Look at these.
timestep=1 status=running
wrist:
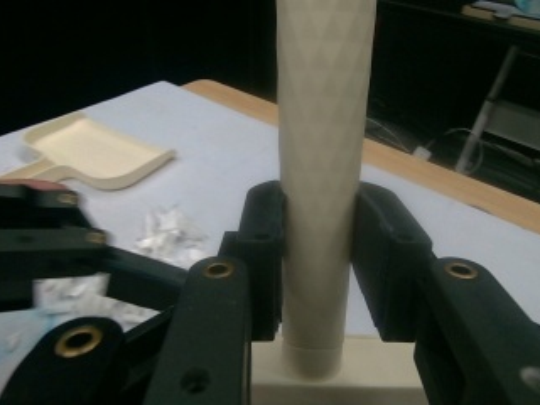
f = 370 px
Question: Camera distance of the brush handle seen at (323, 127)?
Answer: 0.086 meters

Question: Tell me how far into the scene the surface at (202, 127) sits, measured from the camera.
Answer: 0.531 meters

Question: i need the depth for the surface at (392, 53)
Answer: 1.763 meters

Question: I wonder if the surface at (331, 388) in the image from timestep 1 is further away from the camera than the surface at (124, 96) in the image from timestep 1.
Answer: Nope

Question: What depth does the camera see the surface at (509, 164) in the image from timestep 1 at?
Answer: 1.699 meters

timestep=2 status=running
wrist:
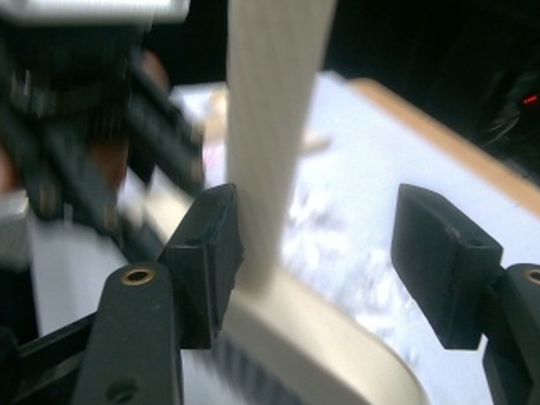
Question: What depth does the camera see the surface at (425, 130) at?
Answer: 0.566 meters

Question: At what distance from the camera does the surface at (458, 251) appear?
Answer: 0.072 meters

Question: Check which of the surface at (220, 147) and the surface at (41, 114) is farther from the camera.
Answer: The surface at (220, 147)

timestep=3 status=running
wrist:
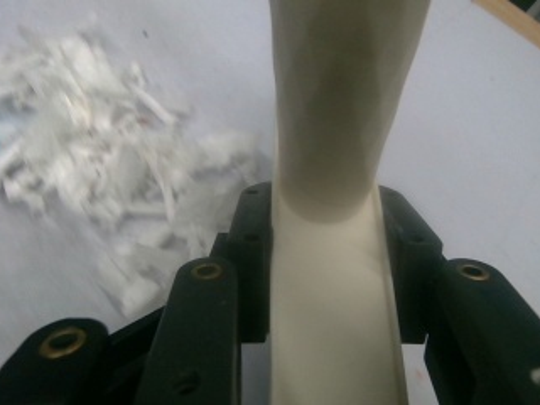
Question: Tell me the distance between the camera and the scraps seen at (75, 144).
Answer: 0.170 meters

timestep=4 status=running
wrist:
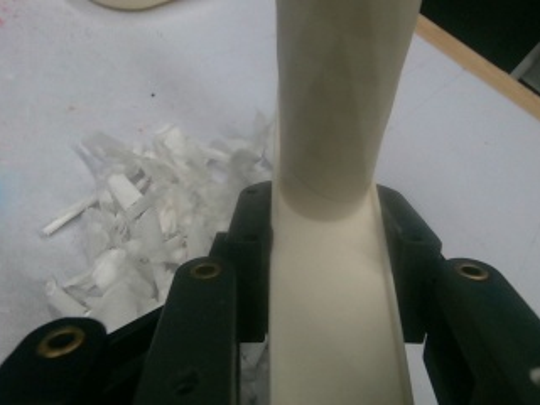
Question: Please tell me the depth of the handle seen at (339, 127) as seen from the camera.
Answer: 0.076 meters

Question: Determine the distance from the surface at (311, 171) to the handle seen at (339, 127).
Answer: 0.015 meters

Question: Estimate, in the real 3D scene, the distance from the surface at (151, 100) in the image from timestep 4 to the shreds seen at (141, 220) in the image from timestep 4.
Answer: 0.083 meters

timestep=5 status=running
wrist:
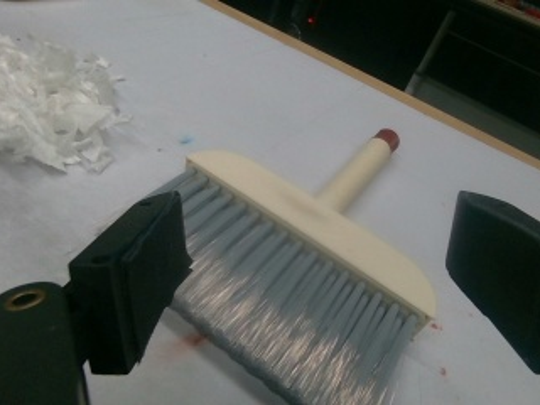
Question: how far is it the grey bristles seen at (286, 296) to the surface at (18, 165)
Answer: 0.166 meters

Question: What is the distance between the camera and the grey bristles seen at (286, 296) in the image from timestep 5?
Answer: 0.171 meters

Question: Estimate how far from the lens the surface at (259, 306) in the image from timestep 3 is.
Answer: 0.081 meters

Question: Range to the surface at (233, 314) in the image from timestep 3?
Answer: 0.062 meters

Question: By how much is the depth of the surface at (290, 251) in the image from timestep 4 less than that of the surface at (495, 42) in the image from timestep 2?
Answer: 1.355 meters

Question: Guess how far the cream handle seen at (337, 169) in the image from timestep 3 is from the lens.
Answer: 0.084 meters

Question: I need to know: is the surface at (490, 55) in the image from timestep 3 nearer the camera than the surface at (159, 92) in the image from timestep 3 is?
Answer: Nope

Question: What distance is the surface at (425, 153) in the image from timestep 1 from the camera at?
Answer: 1.755 meters

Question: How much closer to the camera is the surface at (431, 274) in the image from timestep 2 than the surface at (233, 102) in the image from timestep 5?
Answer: 0.245 meters

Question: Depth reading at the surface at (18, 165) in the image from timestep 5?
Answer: 0.211 meters

